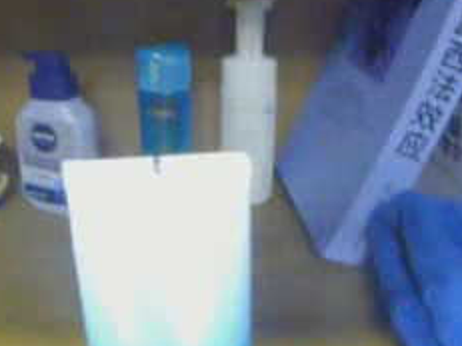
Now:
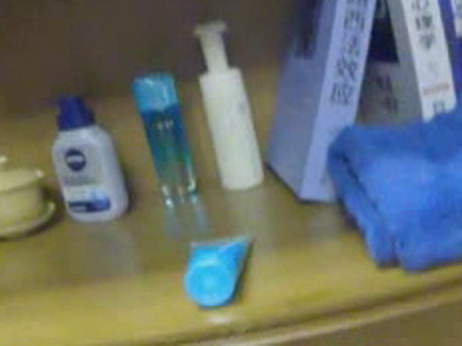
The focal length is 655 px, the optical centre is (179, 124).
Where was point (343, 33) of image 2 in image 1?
[437, 69]
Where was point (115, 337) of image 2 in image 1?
out of view
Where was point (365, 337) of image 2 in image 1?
out of view
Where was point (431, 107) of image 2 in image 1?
out of view
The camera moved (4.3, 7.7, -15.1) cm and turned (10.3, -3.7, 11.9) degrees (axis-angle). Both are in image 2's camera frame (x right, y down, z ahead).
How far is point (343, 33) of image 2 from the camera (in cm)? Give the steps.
Match in image 1: (437, 69)
Lens distortion: too large to triangulate
Estimated depth ≈ 51.5 cm
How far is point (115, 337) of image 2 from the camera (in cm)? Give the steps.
Match in image 1: out of view, so can't triangulate
Estimated depth ≈ 37.7 cm
